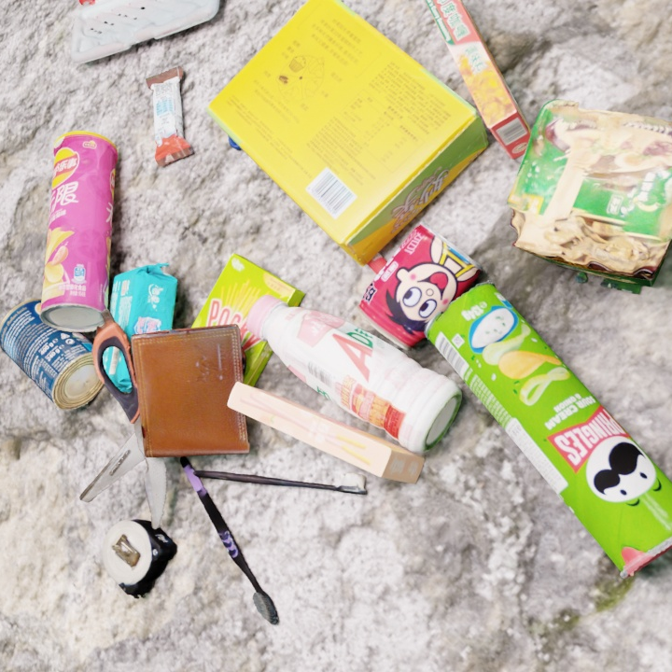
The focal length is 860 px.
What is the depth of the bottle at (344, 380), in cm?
74.3
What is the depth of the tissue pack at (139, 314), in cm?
86.8
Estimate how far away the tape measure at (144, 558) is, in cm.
85.7
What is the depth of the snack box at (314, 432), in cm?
74.1
